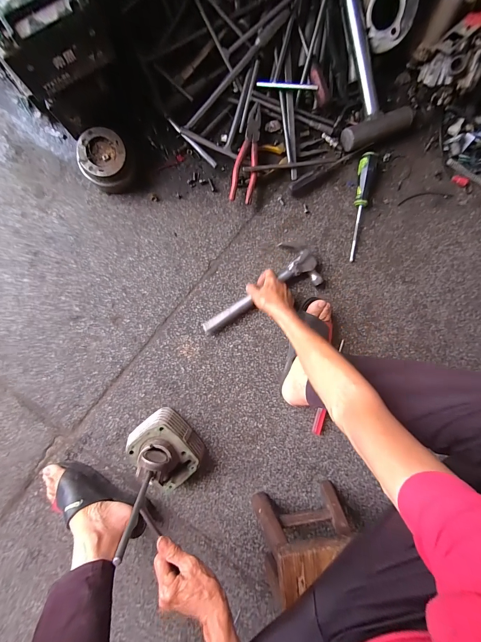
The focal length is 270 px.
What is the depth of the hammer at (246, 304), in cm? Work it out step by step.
Edge pixels: (203, 323), (317, 270)
Actual span parallel to the image plane ≈ 27.8 cm
Span in the image = √((317 - 203)² + (323 - 270)²) = 126 px
Distance = focal length × actual span / span in the image = 270 × 27.8 / 126 = 59.6 cm
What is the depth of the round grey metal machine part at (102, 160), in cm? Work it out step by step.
Edge pixels: (105, 127), (105, 192)
Actual span parallel to the image plane ≈ 12.8 cm
Span in the image = 192 - 127 = 65 px
Distance = focal length × actual span / span in the image = 270 × 12.8 / 65 = 53.2 cm
